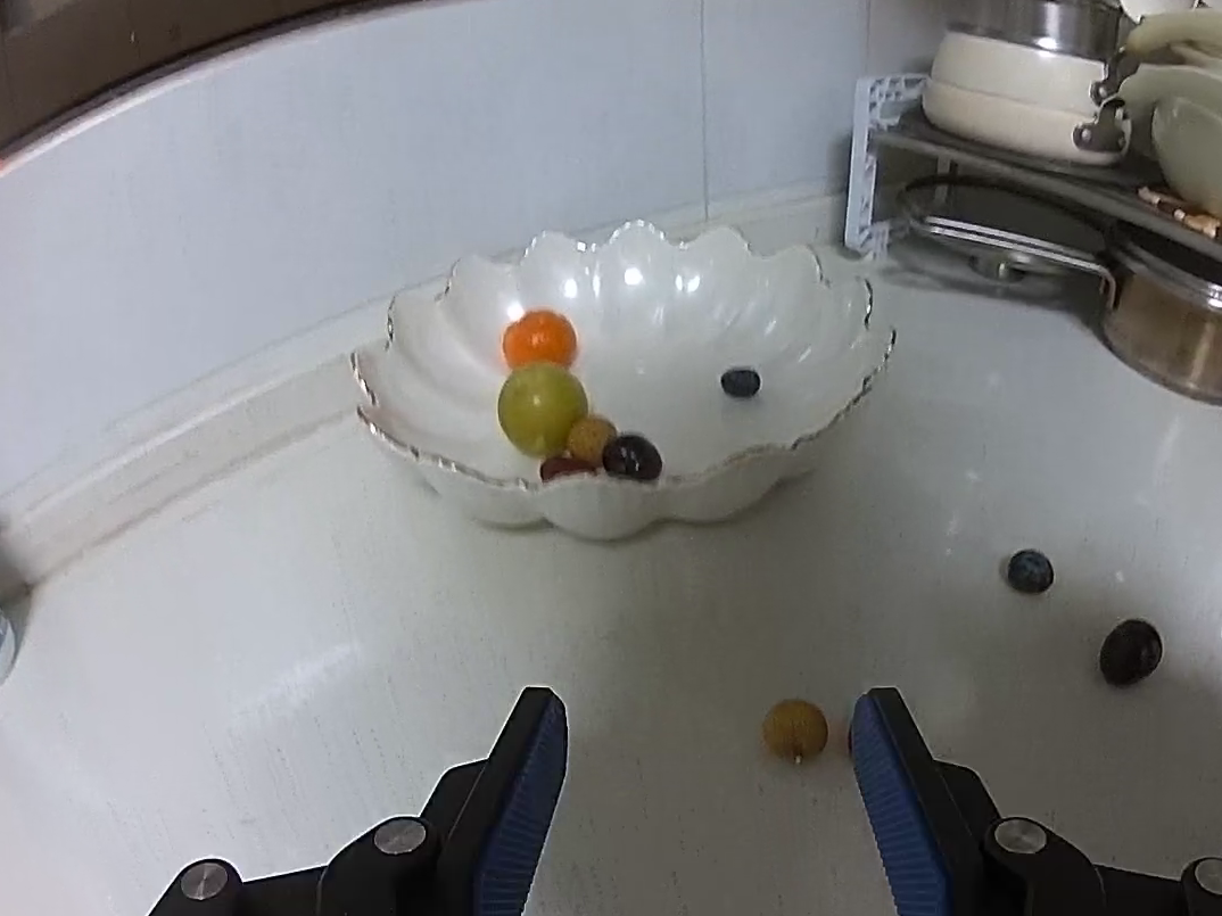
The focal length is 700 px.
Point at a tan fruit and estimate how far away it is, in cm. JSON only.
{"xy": [794, 728], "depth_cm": 23.8}
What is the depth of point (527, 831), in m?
0.091
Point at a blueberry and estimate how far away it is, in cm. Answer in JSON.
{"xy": [1031, 569], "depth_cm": 29.6}
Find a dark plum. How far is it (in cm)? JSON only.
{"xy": [1130, 652], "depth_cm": 25.1}
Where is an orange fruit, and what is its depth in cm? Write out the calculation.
Position in the image: (538, 341)
Endpoints: (502, 340), (576, 337)
Apparent span = sqrt((576 - 502)**2 + (340 - 337)**2) = 74 px
True span ~ 4.6 cm
Distance from the camera = focal length * true span / apparent span = 700 * 4.6 / 74 = 43.5 cm
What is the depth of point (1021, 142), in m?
0.419
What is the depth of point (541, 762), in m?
0.101
